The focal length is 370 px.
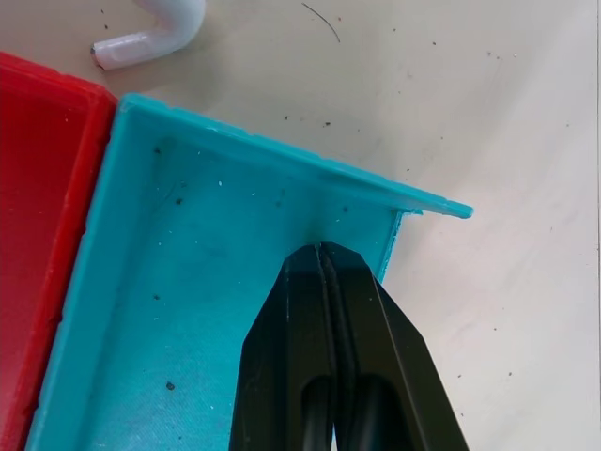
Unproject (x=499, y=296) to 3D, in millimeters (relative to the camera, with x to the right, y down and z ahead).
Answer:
(71, 25, 129)

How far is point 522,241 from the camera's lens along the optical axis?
0.127 metres

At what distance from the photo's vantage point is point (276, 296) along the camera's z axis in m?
0.075

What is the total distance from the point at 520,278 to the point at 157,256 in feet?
0.395

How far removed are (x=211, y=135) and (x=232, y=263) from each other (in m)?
0.039

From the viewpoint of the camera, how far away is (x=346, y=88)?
0.331ft

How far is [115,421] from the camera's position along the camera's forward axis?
10.5cm

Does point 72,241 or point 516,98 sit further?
point 516,98

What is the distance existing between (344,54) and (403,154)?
0.033 m

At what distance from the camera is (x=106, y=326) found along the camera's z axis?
97 mm

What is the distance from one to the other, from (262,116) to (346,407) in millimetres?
72

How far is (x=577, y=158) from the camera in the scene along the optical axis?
0.125 m

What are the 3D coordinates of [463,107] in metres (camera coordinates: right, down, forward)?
(0.051, -0.036, 0.111)

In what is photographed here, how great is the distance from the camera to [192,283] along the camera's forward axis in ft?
0.332

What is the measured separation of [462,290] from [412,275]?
2.0 centimetres

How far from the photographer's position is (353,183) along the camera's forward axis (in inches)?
3.50

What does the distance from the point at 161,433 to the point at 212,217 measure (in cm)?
6.7

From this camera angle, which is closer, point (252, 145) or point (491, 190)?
point (252, 145)

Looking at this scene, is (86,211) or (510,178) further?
(510,178)

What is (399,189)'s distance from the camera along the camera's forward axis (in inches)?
3.32

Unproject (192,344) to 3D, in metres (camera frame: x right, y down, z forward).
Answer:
(-0.029, 0.033, 0.104)
